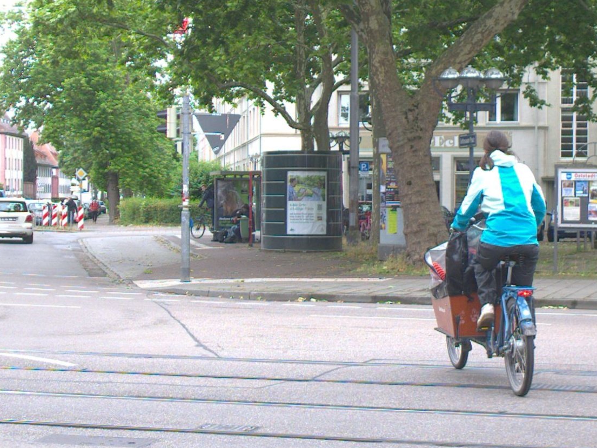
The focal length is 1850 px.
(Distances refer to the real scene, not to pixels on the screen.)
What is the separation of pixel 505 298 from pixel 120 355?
12.7ft

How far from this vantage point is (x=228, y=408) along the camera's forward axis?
38.1 feet

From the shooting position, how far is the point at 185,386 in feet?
42.4

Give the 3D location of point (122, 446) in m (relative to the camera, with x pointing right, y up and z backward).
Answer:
(-0.96, -1.20, -10.08)

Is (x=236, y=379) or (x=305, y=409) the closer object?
(x=305, y=409)

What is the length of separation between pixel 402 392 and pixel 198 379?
5.15 ft

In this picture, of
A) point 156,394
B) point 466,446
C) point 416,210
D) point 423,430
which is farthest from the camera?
point 416,210

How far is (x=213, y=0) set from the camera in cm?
5248

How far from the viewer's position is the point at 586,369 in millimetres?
14522

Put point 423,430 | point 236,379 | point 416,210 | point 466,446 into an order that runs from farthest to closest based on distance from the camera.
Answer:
point 416,210, point 236,379, point 423,430, point 466,446

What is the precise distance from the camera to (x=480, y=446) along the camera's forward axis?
33.6ft

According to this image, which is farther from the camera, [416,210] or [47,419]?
[416,210]

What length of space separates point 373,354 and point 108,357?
2.31 metres

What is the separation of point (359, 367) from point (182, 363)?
4.57ft

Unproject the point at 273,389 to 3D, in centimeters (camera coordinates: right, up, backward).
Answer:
(-17, -111, -1250)

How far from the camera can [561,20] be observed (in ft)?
142

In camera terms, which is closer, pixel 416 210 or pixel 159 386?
pixel 159 386

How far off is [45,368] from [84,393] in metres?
1.53

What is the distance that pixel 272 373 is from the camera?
1400cm

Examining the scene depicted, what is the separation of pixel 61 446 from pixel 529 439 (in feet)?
8.59

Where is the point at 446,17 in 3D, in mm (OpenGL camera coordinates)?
(4150, 5757, -51866)

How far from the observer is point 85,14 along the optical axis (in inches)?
2257

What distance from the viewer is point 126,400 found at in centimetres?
1185
